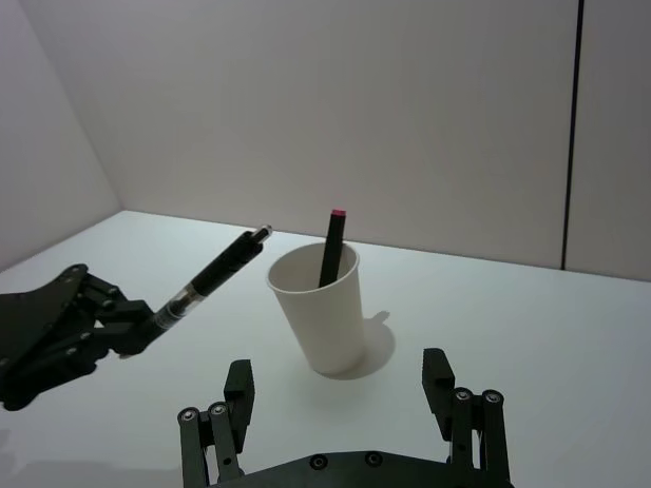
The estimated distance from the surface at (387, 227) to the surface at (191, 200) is 43.2cm.
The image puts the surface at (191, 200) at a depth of 83.3cm.
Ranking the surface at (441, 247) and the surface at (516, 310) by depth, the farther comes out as the surface at (441, 247).
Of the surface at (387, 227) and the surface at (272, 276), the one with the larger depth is the surface at (387, 227).
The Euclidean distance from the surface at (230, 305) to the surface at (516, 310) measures 36.2cm.
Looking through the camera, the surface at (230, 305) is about 57.5cm away.
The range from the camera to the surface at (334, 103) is 53.7cm.
